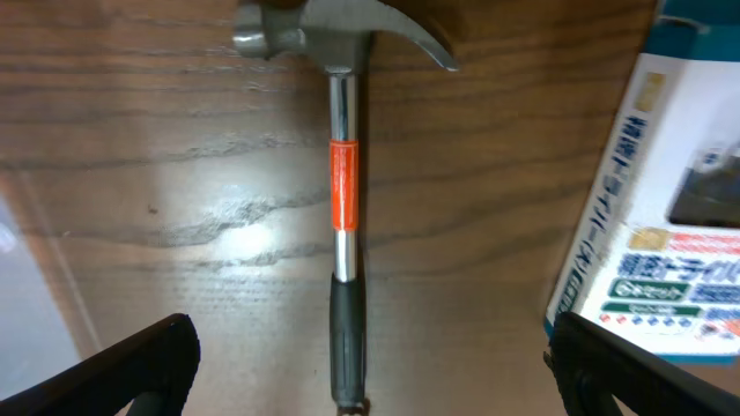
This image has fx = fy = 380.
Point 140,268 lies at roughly 162 millimetres from the camera.
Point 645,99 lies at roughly 119 millimetres from the camera.
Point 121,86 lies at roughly 127 millimetres from the camera.
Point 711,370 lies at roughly 196 millimetres from the camera.
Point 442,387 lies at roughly 200 millimetres from the camera.
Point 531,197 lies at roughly 148 millimetres from the camera.
